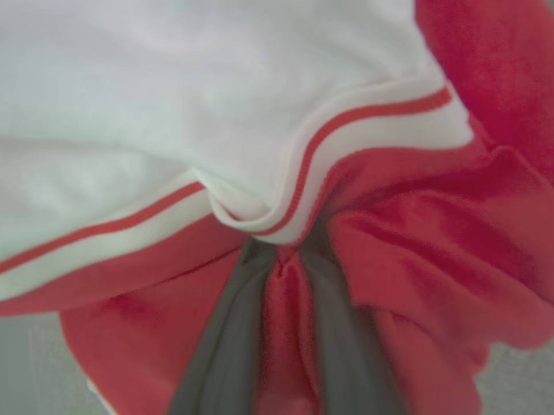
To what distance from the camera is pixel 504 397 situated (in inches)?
3.85

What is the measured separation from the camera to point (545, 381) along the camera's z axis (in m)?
0.09

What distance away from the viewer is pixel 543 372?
92mm

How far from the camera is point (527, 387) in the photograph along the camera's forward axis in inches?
3.73
